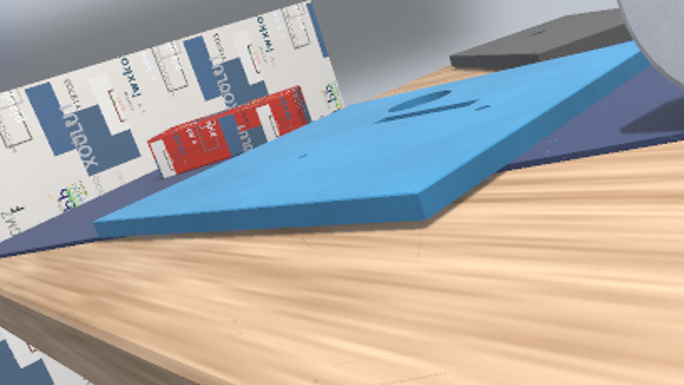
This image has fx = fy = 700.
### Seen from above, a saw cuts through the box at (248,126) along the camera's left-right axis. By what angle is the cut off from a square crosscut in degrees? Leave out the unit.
83

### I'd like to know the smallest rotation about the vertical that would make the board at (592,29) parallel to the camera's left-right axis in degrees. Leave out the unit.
82

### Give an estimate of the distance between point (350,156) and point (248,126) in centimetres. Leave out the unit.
20

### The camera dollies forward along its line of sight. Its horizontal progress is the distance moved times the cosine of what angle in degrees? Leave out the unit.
12

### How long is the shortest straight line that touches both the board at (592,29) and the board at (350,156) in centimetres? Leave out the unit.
3

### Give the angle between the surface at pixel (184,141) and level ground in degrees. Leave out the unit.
90

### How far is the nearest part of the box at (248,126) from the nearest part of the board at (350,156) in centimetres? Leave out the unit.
2

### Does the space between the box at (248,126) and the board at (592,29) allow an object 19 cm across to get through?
No

